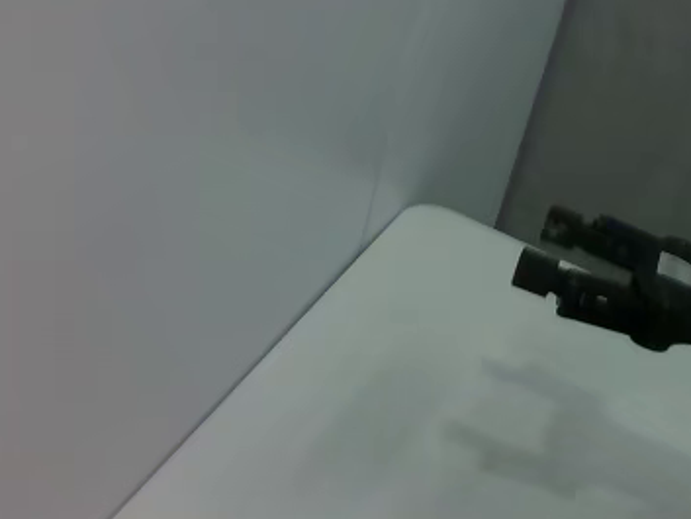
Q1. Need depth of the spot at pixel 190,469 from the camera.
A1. roughly 0.614m

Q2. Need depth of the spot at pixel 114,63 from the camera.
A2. roughly 0.413m

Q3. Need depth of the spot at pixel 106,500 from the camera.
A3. roughly 0.569m

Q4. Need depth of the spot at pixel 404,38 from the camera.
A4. roughly 0.674m

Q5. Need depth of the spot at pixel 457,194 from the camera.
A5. roughly 0.955m

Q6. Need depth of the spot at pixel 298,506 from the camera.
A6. roughly 0.606m

